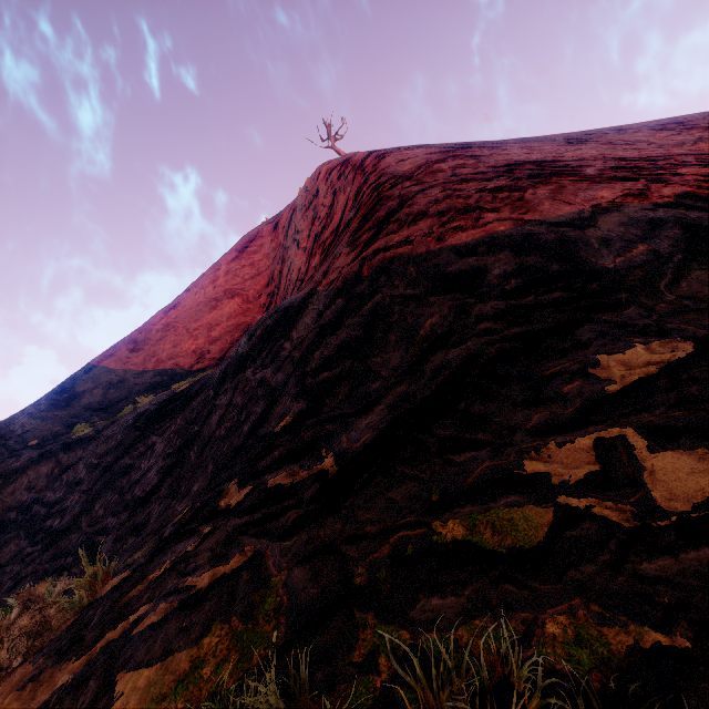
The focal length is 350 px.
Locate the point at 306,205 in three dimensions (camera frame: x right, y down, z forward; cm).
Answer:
(-158, -490, 1165)

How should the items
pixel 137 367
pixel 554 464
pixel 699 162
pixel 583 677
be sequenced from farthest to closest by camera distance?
pixel 137 367 > pixel 699 162 > pixel 554 464 > pixel 583 677

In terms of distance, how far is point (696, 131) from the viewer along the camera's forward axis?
8820 millimetres

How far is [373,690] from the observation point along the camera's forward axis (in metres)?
1.25

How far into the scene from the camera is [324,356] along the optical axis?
458cm

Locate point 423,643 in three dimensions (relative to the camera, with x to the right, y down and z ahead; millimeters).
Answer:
(257, 1073, 1318)

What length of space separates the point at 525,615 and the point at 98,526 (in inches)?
321

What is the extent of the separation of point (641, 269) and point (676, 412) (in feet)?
7.30

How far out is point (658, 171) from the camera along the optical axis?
514 cm

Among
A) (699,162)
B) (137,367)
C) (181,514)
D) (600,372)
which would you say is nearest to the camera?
(600,372)

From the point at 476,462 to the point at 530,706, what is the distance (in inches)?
44.2

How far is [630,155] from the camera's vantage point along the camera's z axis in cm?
683

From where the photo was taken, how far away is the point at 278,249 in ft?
45.1

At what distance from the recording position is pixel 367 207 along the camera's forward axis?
7160 mm

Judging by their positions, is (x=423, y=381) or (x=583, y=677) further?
(x=423, y=381)

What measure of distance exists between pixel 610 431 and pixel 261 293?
13.0 metres

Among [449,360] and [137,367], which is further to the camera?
[137,367]

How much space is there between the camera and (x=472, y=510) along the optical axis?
1783 mm

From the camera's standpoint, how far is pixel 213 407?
6879 mm

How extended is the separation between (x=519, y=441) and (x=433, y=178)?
5.63m

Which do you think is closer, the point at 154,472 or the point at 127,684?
the point at 127,684

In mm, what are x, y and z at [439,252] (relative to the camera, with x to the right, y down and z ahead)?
(1088, -1315, 4551)

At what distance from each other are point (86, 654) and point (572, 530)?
3.19 metres
